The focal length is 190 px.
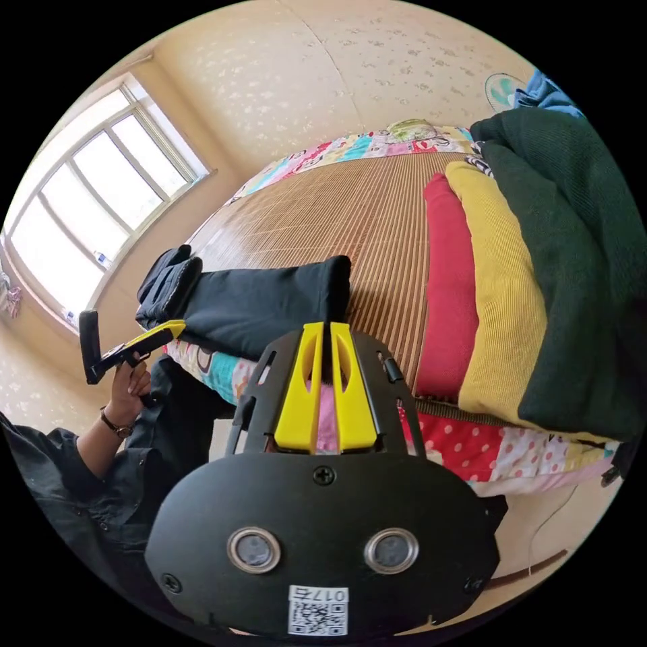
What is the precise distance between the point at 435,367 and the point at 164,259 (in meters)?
1.143

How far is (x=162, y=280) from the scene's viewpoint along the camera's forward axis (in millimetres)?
422

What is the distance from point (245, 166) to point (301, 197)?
5.216 ft

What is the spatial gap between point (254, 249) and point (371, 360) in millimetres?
462

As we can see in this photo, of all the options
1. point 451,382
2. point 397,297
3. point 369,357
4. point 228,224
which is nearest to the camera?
point 369,357

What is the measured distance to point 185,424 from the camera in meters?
0.372

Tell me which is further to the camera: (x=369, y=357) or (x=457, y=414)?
(x=457, y=414)

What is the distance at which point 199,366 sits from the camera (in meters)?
0.313

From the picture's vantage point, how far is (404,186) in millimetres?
366

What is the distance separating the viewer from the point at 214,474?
0.041 meters

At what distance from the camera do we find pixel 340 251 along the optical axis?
12.41 inches

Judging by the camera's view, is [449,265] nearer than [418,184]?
Yes

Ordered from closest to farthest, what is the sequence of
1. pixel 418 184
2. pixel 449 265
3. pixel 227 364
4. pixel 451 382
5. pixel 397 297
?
pixel 451 382 → pixel 449 265 → pixel 397 297 → pixel 227 364 → pixel 418 184

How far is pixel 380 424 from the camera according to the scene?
6.3 cm

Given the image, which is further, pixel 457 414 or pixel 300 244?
pixel 300 244

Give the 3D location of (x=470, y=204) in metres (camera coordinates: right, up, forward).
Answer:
(0.151, 0.126, 0.129)

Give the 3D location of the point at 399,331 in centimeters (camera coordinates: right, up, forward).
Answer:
(8.6, -0.3, 19.6)

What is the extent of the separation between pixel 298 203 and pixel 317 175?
0.246 meters

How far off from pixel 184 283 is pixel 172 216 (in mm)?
1421

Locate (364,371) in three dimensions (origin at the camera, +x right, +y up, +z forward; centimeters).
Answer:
(2.0, -1.9, 8.4)

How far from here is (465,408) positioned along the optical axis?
9.7cm

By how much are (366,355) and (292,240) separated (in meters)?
0.382

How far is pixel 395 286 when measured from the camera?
0.754ft
